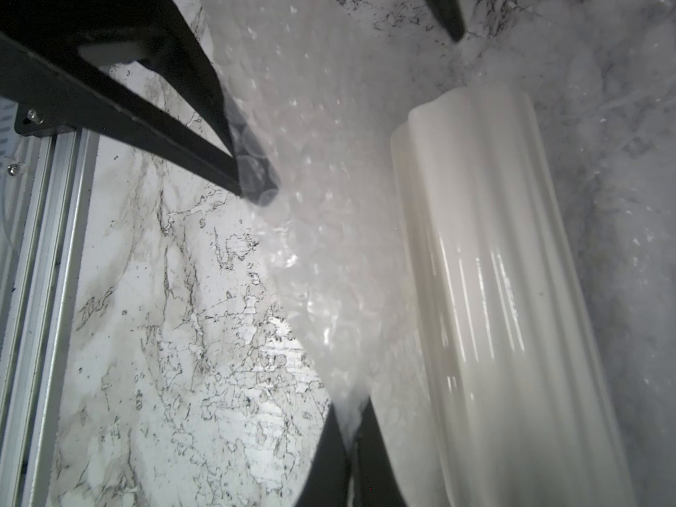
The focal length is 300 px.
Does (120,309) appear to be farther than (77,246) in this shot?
No

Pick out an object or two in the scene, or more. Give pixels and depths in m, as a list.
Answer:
- small white ribbed ceramic vase (500,281): 0.101 m

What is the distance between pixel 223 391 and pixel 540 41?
260mm

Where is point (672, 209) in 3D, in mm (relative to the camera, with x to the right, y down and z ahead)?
(154, -19, 129)

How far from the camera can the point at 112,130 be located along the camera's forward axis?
0.09 m

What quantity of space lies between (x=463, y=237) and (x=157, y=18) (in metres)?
0.13

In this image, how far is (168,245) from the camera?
0.21 meters

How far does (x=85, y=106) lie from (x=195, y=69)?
0.05 m

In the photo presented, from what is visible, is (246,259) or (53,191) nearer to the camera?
(246,259)

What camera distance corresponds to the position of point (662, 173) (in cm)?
13.2

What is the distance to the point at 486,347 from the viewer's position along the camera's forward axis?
3.92 inches

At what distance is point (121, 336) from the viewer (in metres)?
0.21

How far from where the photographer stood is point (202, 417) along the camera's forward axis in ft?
0.61

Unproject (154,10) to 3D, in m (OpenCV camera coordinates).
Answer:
(-0.065, -0.081, 0.107)

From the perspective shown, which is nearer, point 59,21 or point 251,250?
point 59,21

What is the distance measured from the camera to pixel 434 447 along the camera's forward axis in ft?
0.48

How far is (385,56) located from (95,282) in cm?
25.1

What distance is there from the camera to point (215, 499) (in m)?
0.18
